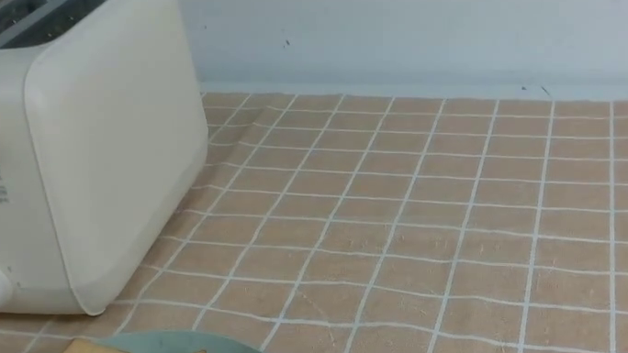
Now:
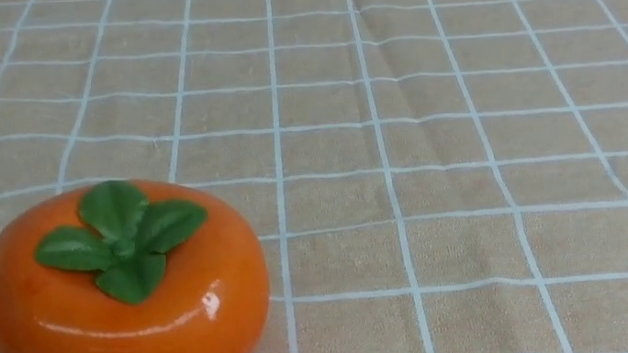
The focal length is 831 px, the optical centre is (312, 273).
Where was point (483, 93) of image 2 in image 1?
out of view
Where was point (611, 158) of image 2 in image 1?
out of view
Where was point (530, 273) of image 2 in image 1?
out of view
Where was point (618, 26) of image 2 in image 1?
out of view
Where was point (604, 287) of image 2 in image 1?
out of view
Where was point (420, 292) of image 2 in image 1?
out of view
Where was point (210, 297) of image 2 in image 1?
out of view
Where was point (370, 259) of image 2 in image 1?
out of view
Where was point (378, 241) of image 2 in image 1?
out of view
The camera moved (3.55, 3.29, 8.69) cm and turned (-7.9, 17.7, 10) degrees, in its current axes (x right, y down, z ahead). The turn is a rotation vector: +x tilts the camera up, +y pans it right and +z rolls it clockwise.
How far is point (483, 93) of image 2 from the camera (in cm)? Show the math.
In image 1: out of view, so can't triangulate
Depth: about 42.1 cm
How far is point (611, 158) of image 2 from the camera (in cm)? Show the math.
In image 1: out of view, so can't triangulate
Depth: about 37.5 cm
